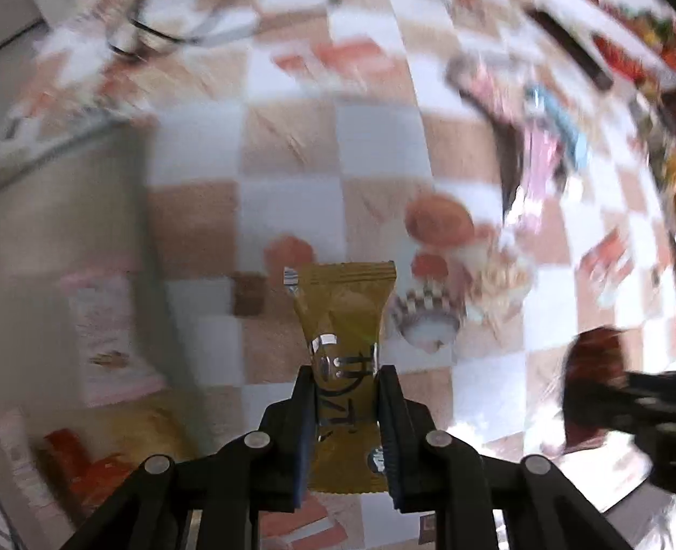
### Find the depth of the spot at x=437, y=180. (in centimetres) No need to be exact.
Somewhere near 25 cm.

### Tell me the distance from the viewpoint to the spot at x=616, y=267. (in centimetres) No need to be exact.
Approximately 26 cm.

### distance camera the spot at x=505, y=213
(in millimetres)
About 255 mm.

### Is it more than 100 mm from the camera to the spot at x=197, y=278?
yes

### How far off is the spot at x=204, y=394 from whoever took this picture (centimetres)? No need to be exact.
The spot at x=204, y=394 sits about 19 cm away.

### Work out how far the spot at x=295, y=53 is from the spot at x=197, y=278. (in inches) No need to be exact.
About 8 in, straight-line.

